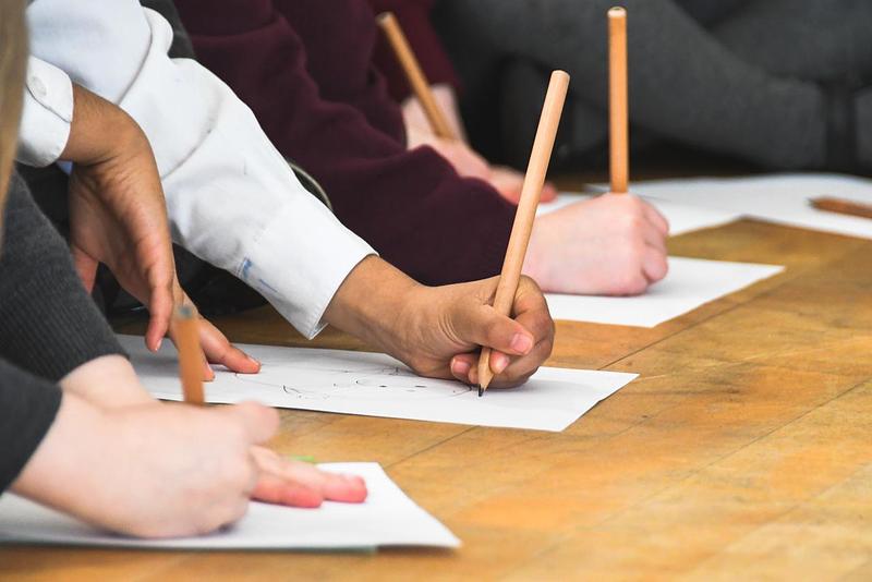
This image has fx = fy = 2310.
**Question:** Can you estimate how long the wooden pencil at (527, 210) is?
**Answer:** It measures roughly 16.6 cm.

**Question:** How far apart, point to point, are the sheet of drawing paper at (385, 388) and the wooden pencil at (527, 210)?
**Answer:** They're about 11.7 cm apart.

